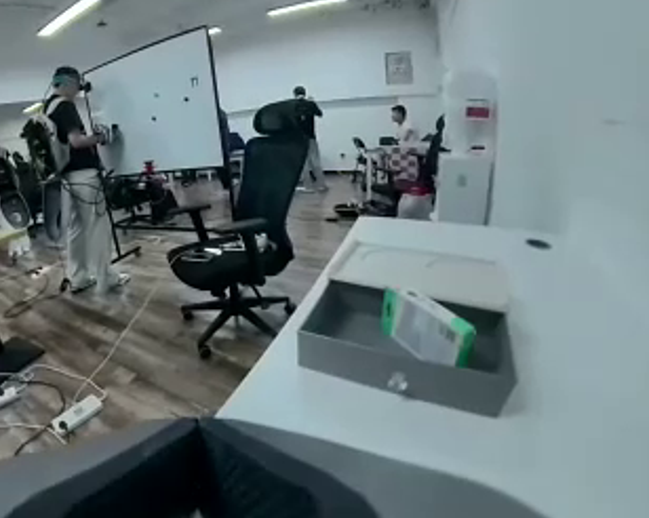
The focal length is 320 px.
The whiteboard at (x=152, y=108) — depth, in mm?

That's 1806 millimetres.

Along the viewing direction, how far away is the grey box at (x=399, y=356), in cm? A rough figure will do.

That's 34 centimetres.

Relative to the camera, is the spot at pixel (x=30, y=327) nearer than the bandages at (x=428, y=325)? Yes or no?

no

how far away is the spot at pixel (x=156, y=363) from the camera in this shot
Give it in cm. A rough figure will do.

It's roughly 135 centimetres from the lens.

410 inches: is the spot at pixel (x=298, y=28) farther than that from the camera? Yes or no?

no

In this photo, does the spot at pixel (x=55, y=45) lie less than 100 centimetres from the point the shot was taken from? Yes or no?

no

